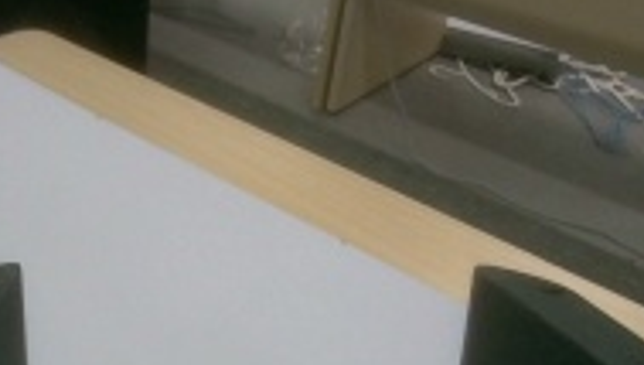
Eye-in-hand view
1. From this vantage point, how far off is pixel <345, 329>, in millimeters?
Its depth is about 371 millimeters.
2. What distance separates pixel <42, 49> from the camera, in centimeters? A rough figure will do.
Looks like 63 centimeters.
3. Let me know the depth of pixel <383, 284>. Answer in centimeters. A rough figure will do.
Its depth is about 40 centimeters.
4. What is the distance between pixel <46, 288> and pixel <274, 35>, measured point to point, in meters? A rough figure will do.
Roughly 2.16 meters.
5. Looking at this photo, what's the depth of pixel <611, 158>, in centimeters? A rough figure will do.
210 centimeters or so.
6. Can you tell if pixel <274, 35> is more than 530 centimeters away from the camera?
No
